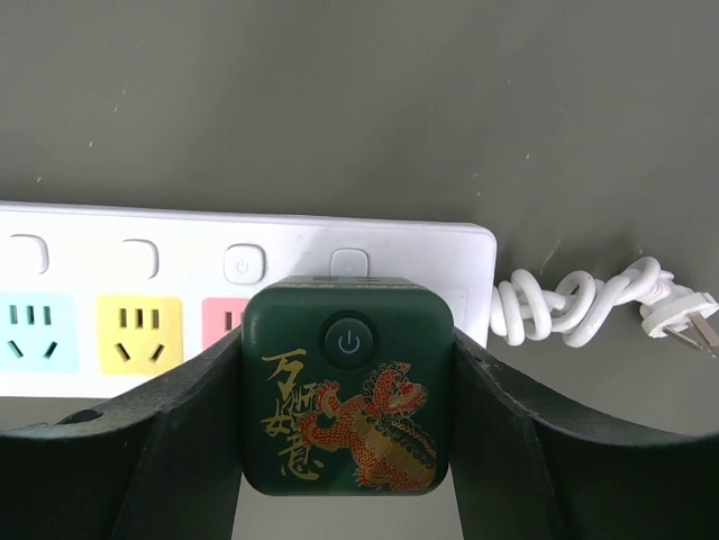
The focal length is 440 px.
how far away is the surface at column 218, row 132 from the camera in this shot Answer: 188 millimetres
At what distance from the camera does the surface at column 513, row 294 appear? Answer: 191 millimetres
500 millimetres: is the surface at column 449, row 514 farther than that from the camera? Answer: nope
